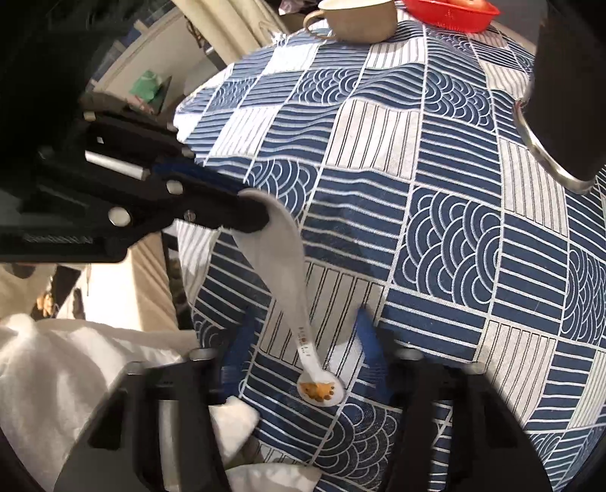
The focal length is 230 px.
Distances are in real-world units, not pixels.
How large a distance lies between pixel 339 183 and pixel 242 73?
0.277 meters

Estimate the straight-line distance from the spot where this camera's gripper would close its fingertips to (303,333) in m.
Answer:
0.028

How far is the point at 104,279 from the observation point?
78.7cm

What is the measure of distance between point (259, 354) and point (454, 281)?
0.144 meters

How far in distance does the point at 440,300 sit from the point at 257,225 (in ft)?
0.387

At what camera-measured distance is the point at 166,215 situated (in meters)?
0.076

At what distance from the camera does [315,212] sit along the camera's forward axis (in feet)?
0.563

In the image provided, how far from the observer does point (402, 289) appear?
0.449ft

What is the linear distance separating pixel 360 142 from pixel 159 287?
931 millimetres

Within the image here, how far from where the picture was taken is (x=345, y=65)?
0.205 metres

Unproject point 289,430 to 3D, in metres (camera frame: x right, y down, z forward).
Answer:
(-0.010, 0.132, 0.136)

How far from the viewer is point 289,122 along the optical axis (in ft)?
0.678

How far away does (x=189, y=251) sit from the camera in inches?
8.22

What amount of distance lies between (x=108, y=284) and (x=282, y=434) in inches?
41.67

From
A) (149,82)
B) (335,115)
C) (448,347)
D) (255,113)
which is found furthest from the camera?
(149,82)

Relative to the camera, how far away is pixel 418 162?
0.151m

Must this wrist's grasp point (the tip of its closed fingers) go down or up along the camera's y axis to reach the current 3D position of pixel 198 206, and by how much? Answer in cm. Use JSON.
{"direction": "up", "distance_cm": 5.5}

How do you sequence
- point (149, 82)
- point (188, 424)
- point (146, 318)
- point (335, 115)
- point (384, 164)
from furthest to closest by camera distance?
point (149, 82), point (146, 318), point (335, 115), point (384, 164), point (188, 424)

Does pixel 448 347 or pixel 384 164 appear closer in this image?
pixel 448 347

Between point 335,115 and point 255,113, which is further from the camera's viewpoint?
point 255,113

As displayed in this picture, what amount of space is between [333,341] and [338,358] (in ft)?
0.041

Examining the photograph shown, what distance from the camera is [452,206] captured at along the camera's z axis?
0.135 meters

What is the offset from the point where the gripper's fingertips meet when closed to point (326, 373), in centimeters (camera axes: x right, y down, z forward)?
(1.4, 4.4, 1.0)

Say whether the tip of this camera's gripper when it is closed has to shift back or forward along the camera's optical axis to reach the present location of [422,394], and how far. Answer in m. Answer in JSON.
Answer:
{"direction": "back", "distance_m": 0.071}

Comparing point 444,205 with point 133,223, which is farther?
point 444,205

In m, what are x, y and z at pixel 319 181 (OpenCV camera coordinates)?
(0.013, -0.055, 0.177)

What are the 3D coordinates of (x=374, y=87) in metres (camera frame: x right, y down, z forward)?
(0.070, -0.163, 0.181)
